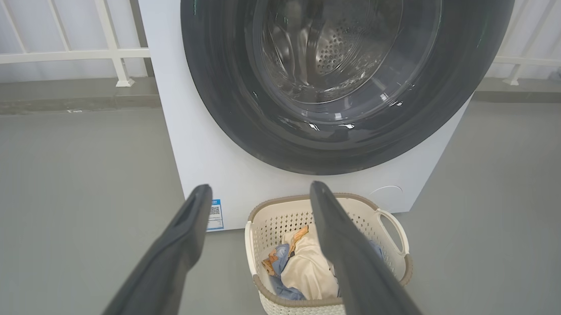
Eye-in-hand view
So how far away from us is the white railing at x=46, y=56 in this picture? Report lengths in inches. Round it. 38
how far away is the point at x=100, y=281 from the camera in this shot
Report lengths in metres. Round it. 0.49
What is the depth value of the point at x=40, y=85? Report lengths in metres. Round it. 1.07
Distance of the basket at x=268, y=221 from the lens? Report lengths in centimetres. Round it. 56
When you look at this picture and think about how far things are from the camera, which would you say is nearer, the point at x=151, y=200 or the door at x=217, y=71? door at x=217, y=71
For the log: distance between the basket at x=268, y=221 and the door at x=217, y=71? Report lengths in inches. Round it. 13
